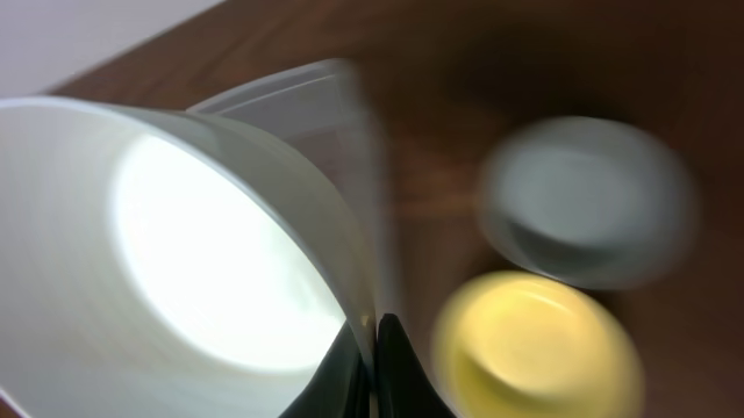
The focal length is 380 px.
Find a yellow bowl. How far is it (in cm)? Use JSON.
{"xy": [536, 359], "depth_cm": 29.4}
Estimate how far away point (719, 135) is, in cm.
27.0
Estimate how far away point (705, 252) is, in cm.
26.4
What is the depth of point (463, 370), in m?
0.315
